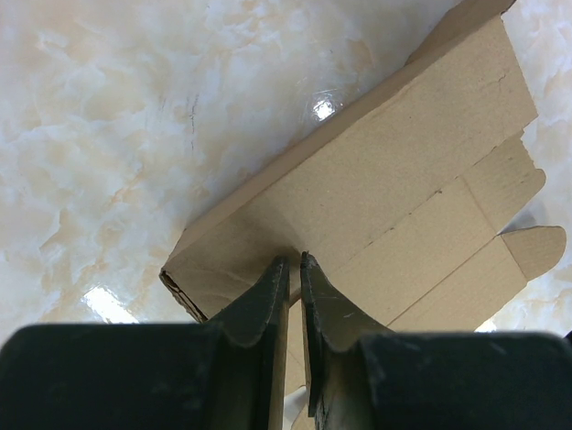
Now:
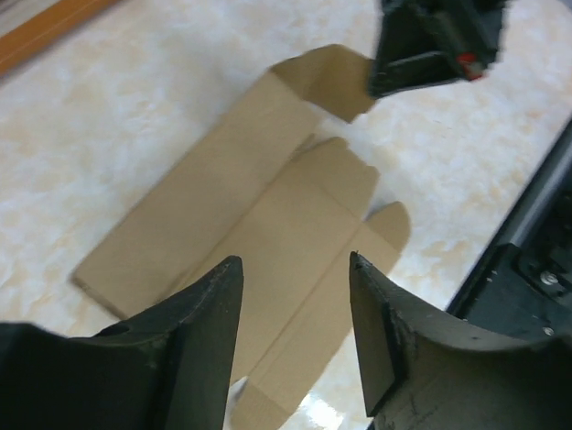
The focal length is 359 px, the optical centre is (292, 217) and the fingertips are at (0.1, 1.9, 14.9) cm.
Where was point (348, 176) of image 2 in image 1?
[506, 178]
